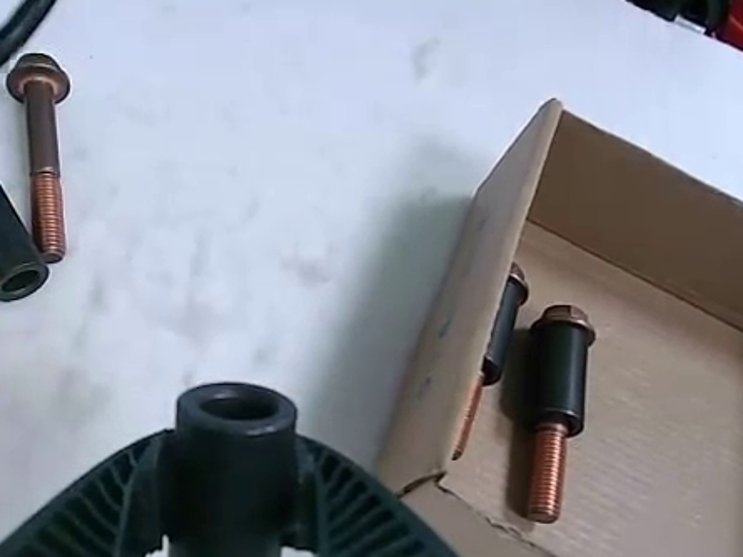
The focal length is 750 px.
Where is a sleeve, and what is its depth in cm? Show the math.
Position in the image: (226, 554)
Edge pixels: (161, 507), (294, 507)
Size in pixels = 294 - 161 = 133 px
Actual size: about 2.2 cm
Depth = focal length * actual size / size in pixels = 750 * 2.2 / 133 = 12.4 cm
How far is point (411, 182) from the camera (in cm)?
29.7
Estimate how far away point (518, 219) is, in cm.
22.6
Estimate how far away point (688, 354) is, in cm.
28.7
